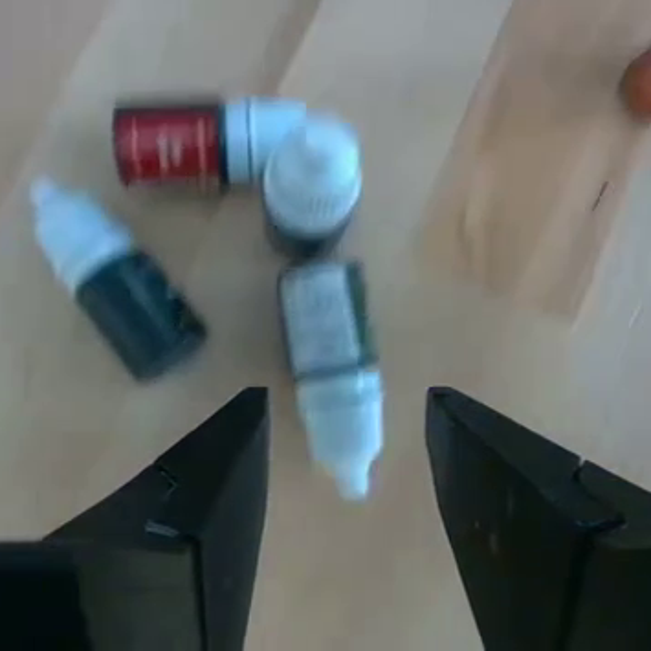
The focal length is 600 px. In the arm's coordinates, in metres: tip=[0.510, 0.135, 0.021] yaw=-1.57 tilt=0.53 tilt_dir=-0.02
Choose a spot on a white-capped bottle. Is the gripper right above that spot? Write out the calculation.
White-capped bottle: at (319, 286)
Going straight down, the gripper lands at: (356, 421)
Gap right in the picture: about -0.008 m
Gap up in the picture: about 0.026 m
Picture right, in the arm's axes = (cos(yaw), sin(yaw)) = (cos(-1.57), sin(-1.57)) = (0.001, -1.000)
Picture up, in the arm's axes = (-sin(yaw), cos(yaw)) = (1.000, 0.001)
Move = gap right * picture right + gap up * picture up = -0.008 * (0.001, -1.000) + 0.026 * (1.000, 0.001) = (0.026, 0.008) m
Target = tip + move = (0.510, 0.135) + (0.026, 0.008) = (0.536, 0.143) m
Distance to move = sqrt(0.026^2 + 0.008^2) = 0.027 m
Lined up (within 0.02 m)? 0.027 >= 0.02, so no
